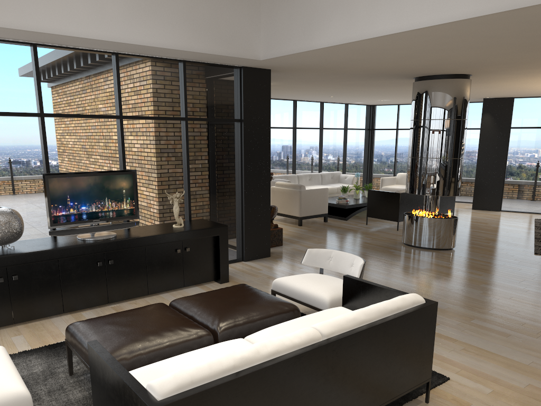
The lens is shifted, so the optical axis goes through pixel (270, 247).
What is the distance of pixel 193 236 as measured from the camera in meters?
5.51

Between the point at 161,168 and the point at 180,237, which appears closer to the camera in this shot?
the point at 180,237

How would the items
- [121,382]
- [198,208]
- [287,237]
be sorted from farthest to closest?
1. [287,237]
2. [198,208]
3. [121,382]

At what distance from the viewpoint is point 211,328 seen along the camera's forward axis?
3.50 m

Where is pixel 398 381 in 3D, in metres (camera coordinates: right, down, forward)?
(0.81, 0.85, 2.97)

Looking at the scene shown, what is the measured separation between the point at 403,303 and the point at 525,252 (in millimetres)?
5613

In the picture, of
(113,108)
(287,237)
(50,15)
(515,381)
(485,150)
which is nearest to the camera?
(515,381)

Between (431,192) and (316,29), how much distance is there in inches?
140

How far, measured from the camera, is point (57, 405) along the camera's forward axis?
3.21m

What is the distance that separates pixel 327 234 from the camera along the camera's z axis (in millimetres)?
8853

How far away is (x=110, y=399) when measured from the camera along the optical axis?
230 cm

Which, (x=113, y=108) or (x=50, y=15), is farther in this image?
(x=113, y=108)

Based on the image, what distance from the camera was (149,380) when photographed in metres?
2.55

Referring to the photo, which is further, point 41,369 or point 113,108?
point 113,108

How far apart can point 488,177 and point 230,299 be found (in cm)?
990

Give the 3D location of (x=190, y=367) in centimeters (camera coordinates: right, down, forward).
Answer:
(-36, 54, 211)

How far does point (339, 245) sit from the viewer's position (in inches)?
316

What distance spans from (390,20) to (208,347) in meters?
3.37

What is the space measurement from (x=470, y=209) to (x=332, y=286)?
900 cm

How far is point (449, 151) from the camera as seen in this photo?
7.28 meters

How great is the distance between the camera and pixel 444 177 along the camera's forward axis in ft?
24.2

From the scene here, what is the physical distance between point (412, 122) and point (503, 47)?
2.63m

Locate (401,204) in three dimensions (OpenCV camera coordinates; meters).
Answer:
(2.58, -0.85, 9.17)
